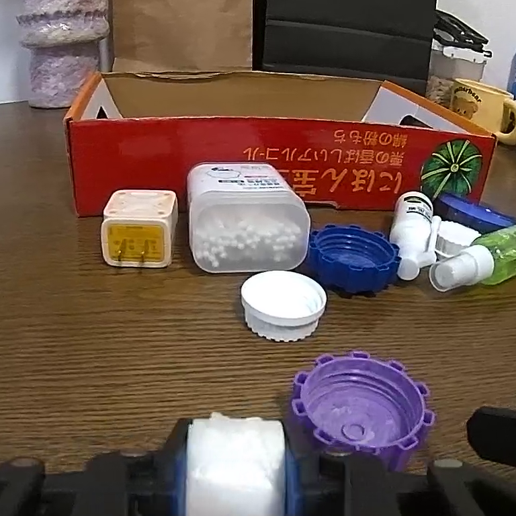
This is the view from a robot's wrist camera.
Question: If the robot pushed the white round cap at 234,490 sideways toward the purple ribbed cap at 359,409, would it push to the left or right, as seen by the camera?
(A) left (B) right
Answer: B

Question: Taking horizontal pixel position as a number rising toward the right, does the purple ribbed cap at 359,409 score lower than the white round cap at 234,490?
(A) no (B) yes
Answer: A

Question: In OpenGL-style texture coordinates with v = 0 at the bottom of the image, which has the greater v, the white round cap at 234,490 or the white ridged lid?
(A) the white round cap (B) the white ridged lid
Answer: B

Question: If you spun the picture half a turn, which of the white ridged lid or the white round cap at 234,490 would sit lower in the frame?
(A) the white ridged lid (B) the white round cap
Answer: A

